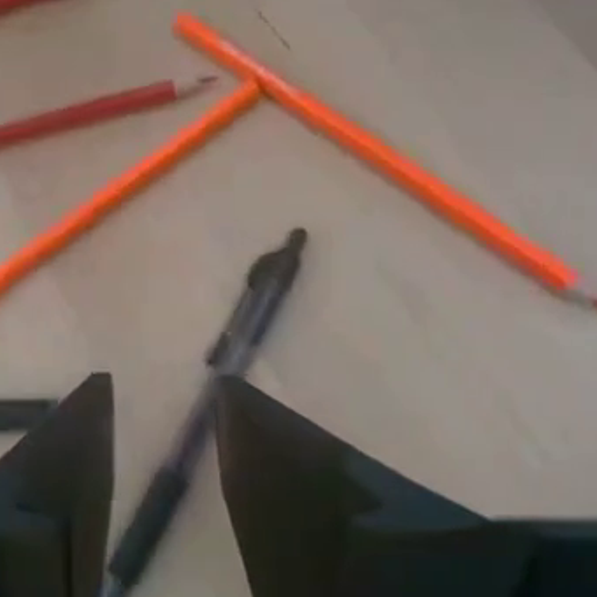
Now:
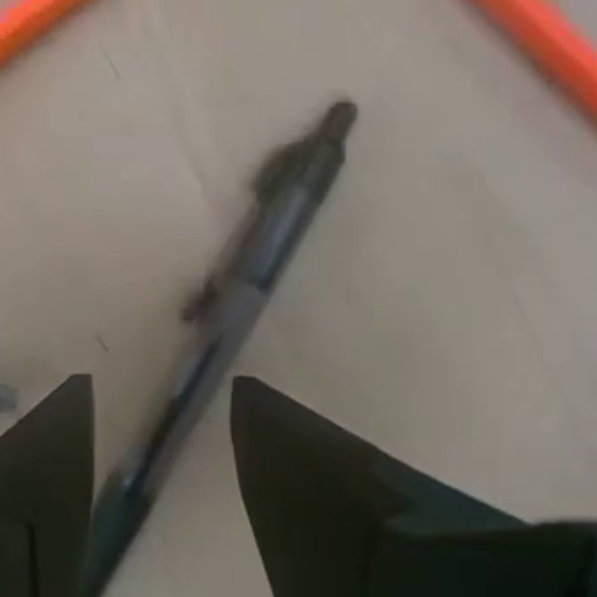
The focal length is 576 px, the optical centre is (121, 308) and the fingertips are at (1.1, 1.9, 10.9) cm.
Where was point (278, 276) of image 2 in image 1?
[263, 337]
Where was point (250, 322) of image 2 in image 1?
[246, 364]
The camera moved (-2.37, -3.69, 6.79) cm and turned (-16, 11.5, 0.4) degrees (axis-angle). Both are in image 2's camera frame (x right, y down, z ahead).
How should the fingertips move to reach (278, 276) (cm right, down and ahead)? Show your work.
In image 1: (263, 337)
Lens distortion: small
With the camera's turn undone = (263, 337) rotated by (16, -11.5, -0.4) degrees = (146, 174)
Disparity in x = 146 - 278 = -132 px
Pixels from centre = 146 - 121 = 25 px
Depth = (focal length * move right - pixels from centre * move ahead) / disparity = (576 * (-2.37) - 25 * 6.79) / (-132) = (-1365.12 - 169.75) / (-132) = -1534.87 / (-132) = 11.6 cm
Right of the camera = (x - centre x) * depth / focal length = (278 - 121) * 11.6 / 576 = 3.2 cm
Down from the camera = (y - centre y) * depth / focal length = (276 - 308) * 11.6 / 576 = -0.6 cm
Offset = (right, down, depth) - fingertips = (3.2, -0.6, 11.6) - (1.1, 1.9, 10.9) = (2.1, -2.5, 0.7) cm
If I closed now, would that point be between the fingertips? no
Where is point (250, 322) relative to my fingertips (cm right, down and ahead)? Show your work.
In image 1: (246, 364)
Lens distortion: small
With the camera's turn undone = (246, 364) rotated by (16, -11.5, -0.4) degrees = (128, 201)
Disparity in x = 128 - 250 = -122 px
Pixels from centre = 128 - 121 = 7 px
Depth = (focal length * move right - pixels from centre * move ahead) / disparity = (576 * (-2.37) - 7 * 6.79) / (-122) = (-1365.12 - 47.53) / (-122) = -1412.65 / (-122) = 11.6 cm
Right of the camera = (x - centre x) * depth / focal length = (250 - 121) * 11.6 / 576 = 2.6 cm
Down from the camera = (y - centre y) * depth / focal length = (322 - 308) * 11.6 / 576 = 0.3 cm
Offset = (right, down, depth) - fingertips = (2.6, 0.3, 11.6) - (1.1, 1.9, 10.9) = (1.5, -1.6, 0.7) cm
If I closed now, would that point be between the fingertips? maybe
